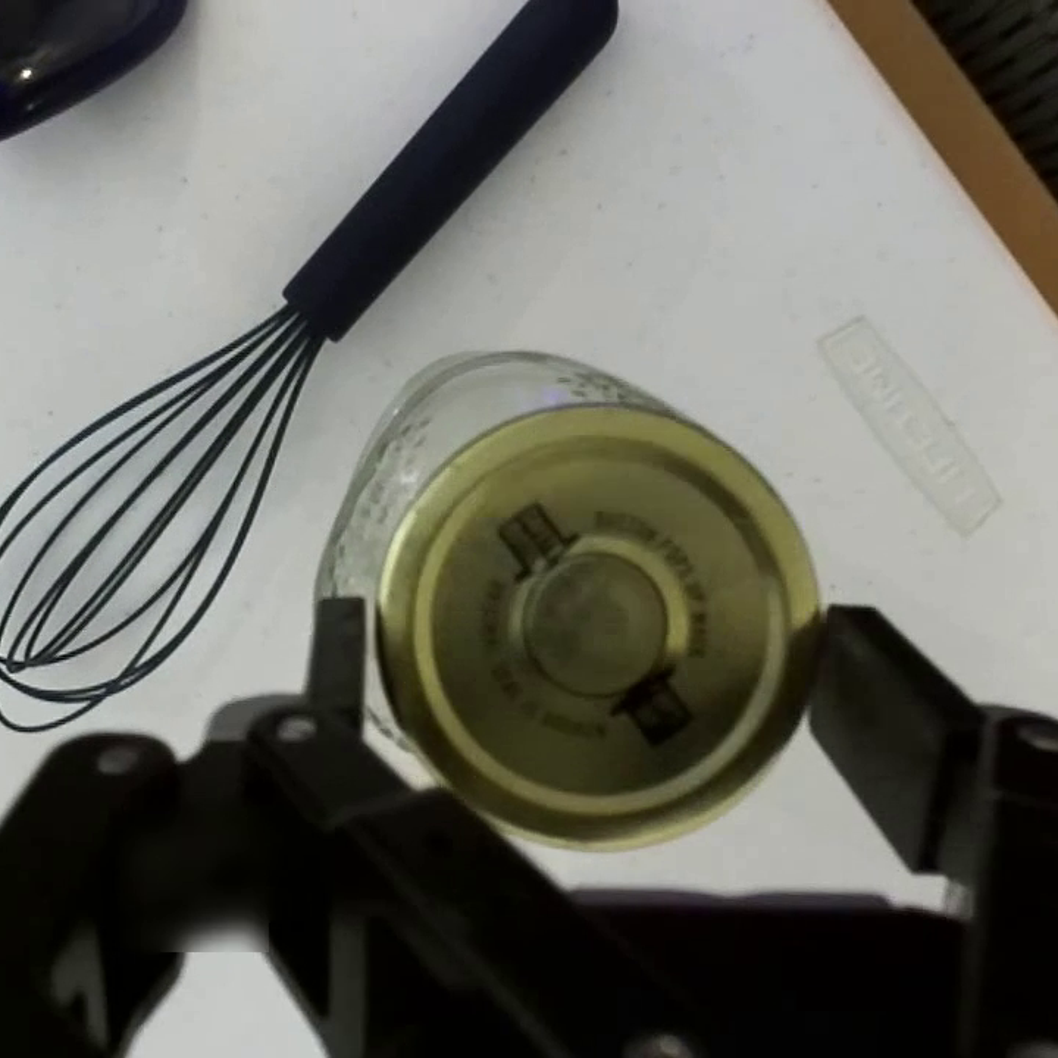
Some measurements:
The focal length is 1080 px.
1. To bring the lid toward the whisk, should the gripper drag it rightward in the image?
no
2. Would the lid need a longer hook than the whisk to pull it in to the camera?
no
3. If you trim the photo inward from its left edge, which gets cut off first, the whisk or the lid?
the whisk
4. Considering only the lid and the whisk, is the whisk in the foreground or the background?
the background
